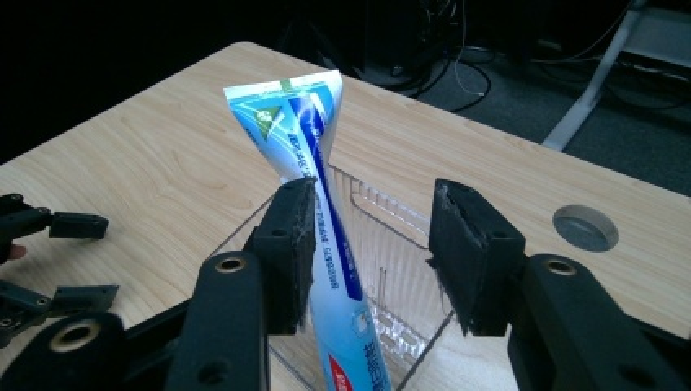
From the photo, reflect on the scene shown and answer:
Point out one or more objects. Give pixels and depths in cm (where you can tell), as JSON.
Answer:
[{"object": "blue-and-white toothpaste tube", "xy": [297, 123], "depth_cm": 16.8}, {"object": "clear plastic box", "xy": [383, 209]}]

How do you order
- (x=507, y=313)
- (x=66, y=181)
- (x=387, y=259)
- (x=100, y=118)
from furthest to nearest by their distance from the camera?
(x=100, y=118) → (x=66, y=181) → (x=387, y=259) → (x=507, y=313)

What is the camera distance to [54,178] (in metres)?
0.386

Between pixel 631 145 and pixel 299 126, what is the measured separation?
1496 millimetres

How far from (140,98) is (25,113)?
0.349 meters

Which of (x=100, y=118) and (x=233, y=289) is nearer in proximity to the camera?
(x=233, y=289)

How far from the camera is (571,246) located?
288 mm

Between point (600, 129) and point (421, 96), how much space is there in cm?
67.8

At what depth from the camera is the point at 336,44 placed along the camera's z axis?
60.12 inches

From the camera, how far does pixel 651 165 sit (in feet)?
3.856

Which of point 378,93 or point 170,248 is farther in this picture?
point 378,93

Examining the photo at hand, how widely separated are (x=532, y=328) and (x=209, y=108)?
1.513ft

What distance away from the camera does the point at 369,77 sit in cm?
162.8

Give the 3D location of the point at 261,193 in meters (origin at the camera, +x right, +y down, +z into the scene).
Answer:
(-0.082, -0.002, 0.349)

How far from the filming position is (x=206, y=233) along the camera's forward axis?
321mm

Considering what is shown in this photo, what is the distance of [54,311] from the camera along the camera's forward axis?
24.2 centimetres

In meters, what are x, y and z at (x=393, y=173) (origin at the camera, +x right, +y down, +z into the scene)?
(0.049, -0.022, 0.357)

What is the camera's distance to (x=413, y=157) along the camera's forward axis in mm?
370
